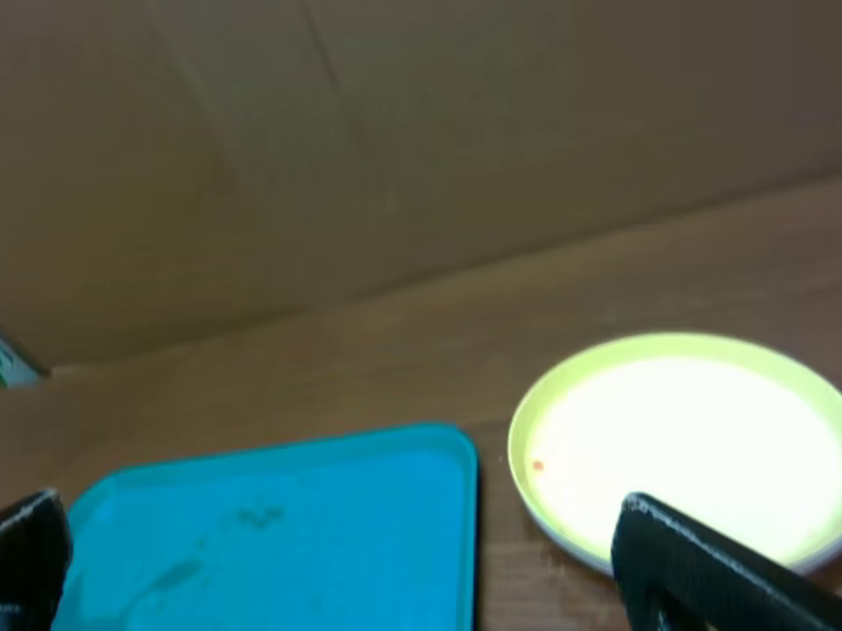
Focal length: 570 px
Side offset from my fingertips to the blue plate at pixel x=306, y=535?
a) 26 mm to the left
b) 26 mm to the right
a)
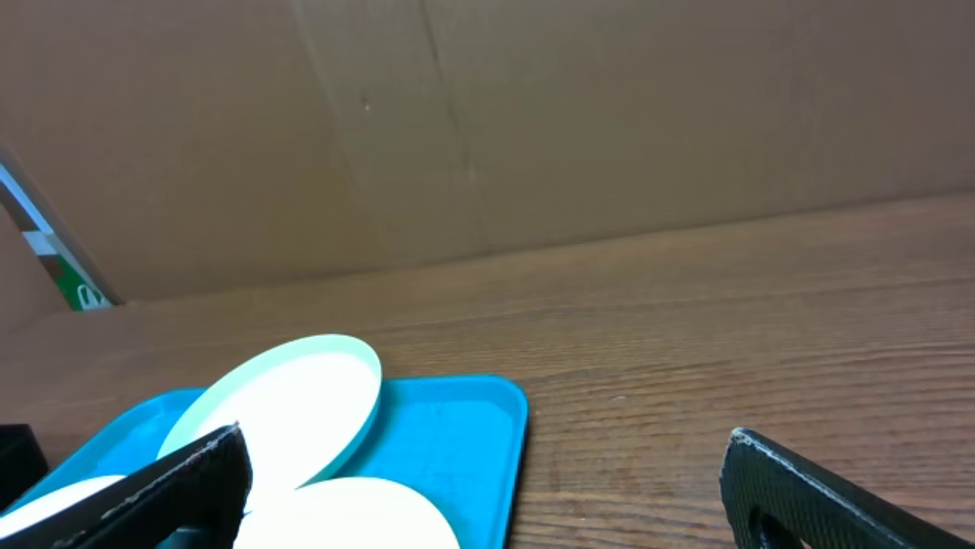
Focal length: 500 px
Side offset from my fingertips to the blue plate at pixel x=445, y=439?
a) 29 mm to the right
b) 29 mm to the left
b)
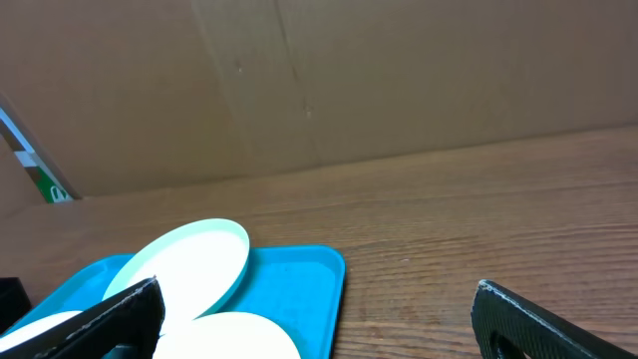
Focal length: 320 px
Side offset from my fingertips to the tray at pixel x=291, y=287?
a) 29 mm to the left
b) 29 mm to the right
a)
